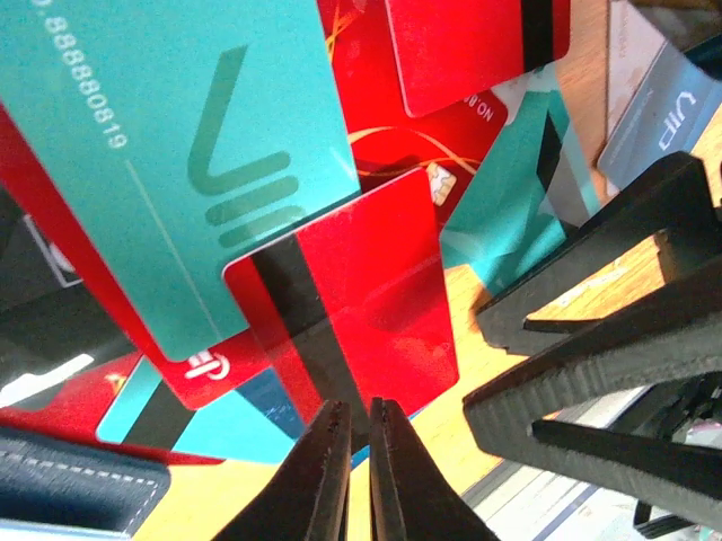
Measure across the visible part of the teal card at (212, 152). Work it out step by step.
Actual size ≈ 5.4 cm
Edge pixels: (58, 189), (343, 122)
Size in pixels = √((343 - 58)² + (189 - 122)²) = 293 px
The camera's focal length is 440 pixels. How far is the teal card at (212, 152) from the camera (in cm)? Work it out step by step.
Depth = focal length × actual size / size in pixels = 440 × 5.4 / 293 = 8.1 cm
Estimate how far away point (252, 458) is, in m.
0.125
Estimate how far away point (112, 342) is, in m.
0.090
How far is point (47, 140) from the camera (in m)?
0.070
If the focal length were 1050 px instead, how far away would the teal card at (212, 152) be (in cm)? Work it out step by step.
Depth = focal length × actual size / size in pixels = 1050 × 5.4 / 293 = 19.4 cm
